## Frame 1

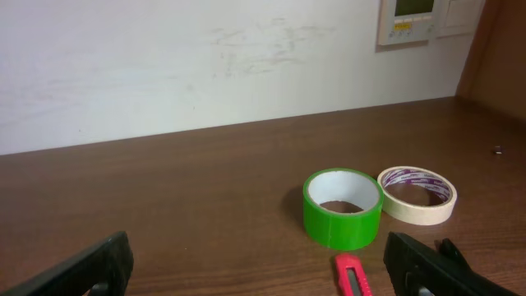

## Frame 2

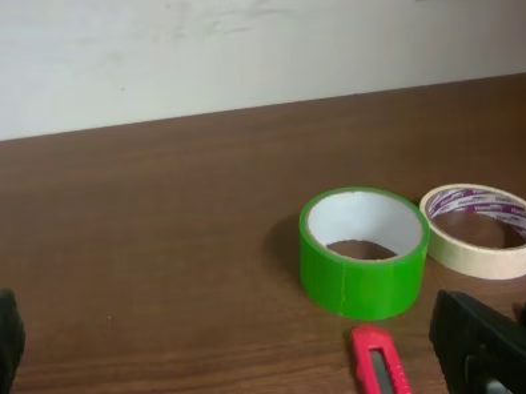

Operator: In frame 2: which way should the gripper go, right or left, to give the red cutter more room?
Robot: Left
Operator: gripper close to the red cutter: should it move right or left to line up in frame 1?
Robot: Right
